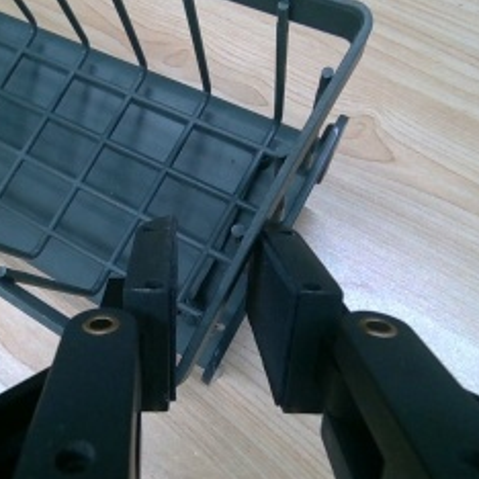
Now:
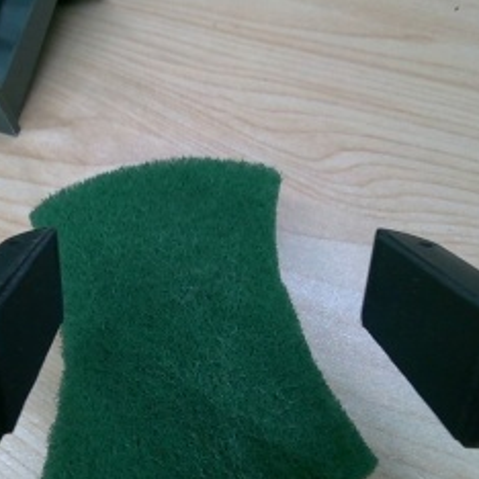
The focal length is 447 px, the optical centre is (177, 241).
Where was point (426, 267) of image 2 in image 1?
on the gripper
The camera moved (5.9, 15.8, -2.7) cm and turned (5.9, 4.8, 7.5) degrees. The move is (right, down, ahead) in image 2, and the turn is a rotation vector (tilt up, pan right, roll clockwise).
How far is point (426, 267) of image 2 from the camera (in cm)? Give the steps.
In image 1: it moves with the camera, so can't triangulate
Estimated depth ≈ 8.0 cm
